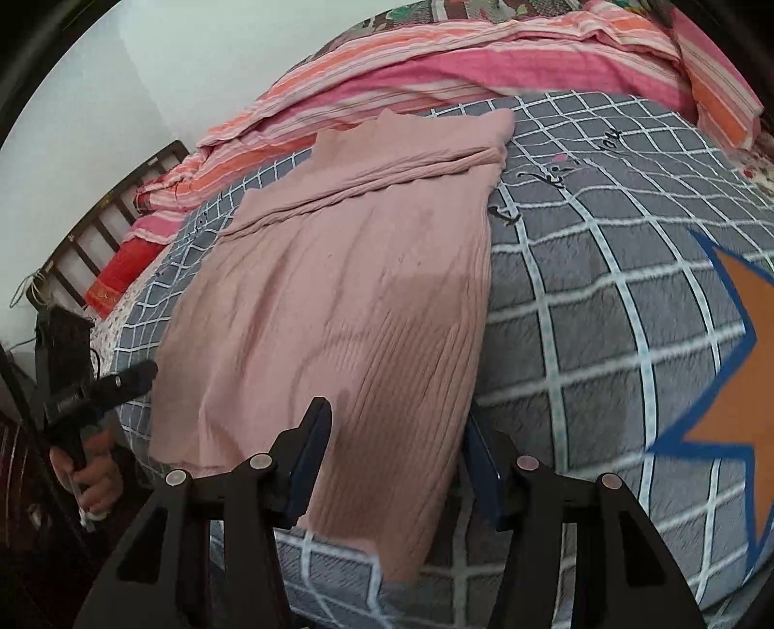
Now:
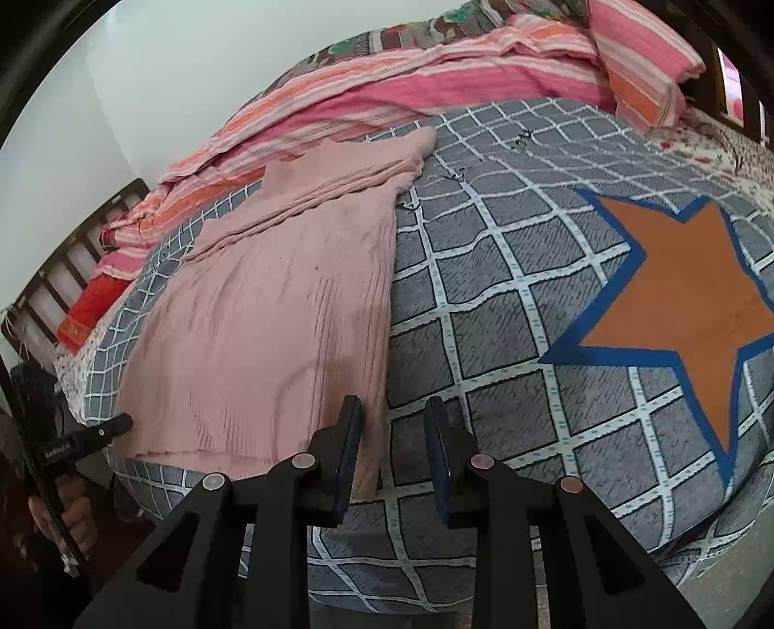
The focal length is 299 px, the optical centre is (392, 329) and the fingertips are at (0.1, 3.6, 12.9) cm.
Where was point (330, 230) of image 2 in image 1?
[402, 223]
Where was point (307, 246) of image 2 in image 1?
[373, 238]
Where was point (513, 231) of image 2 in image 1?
[637, 281]
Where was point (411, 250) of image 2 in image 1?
[514, 282]
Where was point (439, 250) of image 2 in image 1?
[550, 290]
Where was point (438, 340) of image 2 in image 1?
[544, 419]
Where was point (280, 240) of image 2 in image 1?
[338, 225]
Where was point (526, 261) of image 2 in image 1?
[651, 327]
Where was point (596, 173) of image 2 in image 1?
[703, 209]
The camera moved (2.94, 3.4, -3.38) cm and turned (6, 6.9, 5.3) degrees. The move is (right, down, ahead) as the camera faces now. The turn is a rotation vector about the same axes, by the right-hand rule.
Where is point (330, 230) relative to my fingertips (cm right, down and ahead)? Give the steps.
Match in image 1: (402, 223)
Lens distortion: too large to triangulate
Depth by eye ≈ 21.8 cm
Right of the camera ≈ -4.8 cm
Down from the camera ≈ -7.7 cm
From the fingertips = (right, down, depth) - fingertips = (-4.8, -7.7, 21.8) - (0.1, 3.6, 12.9) = (-4.9, -11.3, 8.9) cm
If I closed now, would that point be between the fingertips? no
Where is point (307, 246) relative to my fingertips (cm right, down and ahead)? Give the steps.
Match in image 1: (373, 238)
Lens distortion: too large to triangulate
Depth by eye ≈ 21.7 cm
Right of the camera ≈ -6.6 cm
Down from the camera ≈ -6.4 cm
From the fingertips = (right, down, depth) - fingertips = (-6.6, -6.4, 21.7) - (0.1, 3.6, 12.9) = (-6.7, -10.0, 8.8) cm
If I closed now, would that point be between the fingertips? no
